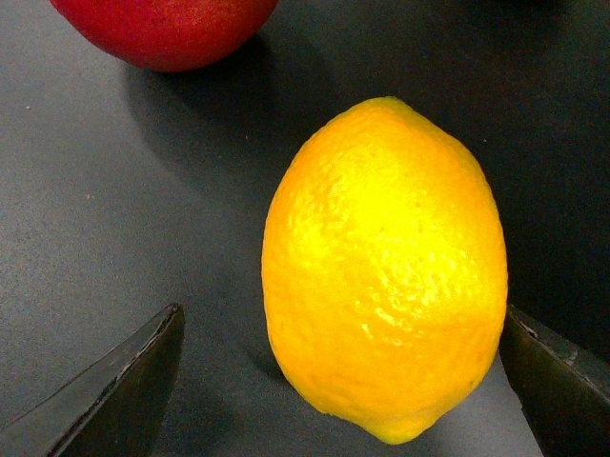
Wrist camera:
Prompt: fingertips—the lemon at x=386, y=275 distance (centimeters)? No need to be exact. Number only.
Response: 3

